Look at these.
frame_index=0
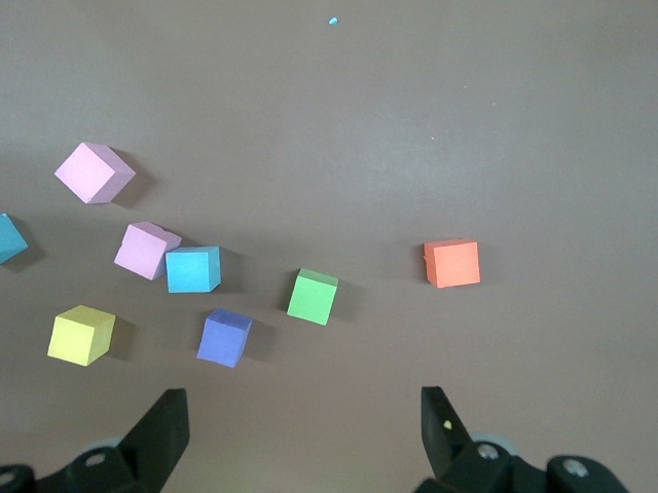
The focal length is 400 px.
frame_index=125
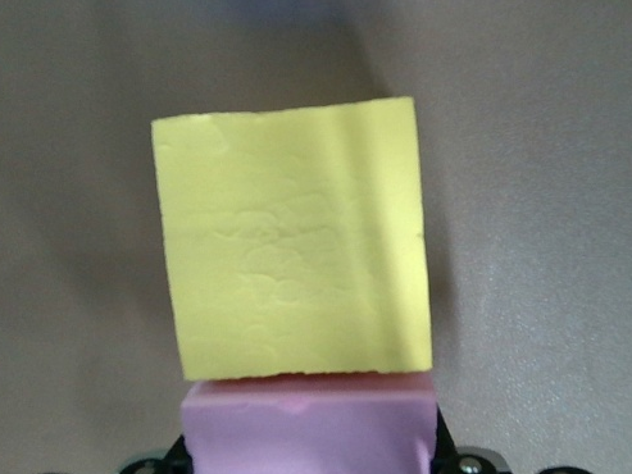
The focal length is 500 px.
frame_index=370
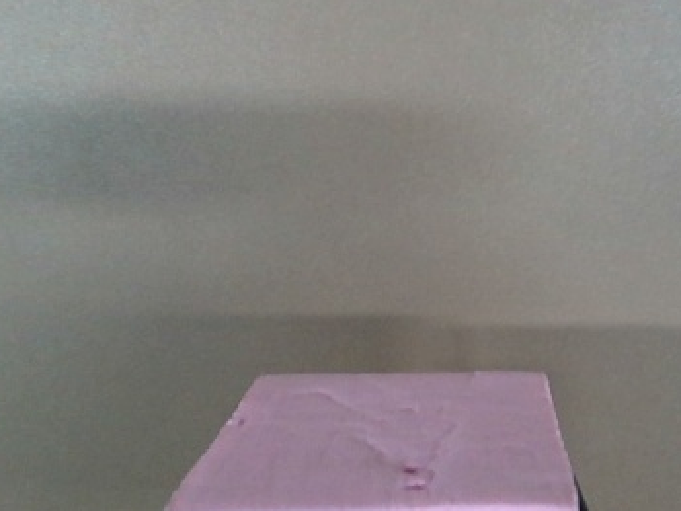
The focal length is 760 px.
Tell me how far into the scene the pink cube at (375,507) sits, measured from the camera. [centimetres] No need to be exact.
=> It's roughly 11 cm from the lens.
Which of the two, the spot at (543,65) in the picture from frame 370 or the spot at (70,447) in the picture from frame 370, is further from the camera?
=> The spot at (70,447) in the picture from frame 370 is the farther one.
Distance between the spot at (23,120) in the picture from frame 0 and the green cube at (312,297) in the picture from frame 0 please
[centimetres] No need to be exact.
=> Roughly 51 cm.
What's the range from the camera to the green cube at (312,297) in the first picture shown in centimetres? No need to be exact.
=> It's roughly 57 cm from the lens.
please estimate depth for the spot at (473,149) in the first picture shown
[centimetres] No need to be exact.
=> I'd say 59 cm.
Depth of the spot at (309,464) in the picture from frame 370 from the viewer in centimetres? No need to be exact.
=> The spot at (309,464) in the picture from frame 370 sits about 12 cm away.
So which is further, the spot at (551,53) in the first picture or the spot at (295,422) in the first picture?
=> It would be the spot at (295,422) in the first picture.
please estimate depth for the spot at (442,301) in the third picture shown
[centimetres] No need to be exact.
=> 23 cm or so.
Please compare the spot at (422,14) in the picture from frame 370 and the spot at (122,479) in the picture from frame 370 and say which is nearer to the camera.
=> The spot at (422,14) in the picture from frame 370 is closest.
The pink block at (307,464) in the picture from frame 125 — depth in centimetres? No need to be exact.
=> I'd estimate 12 cm.
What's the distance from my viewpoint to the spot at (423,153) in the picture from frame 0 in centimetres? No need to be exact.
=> That's 59 cm.
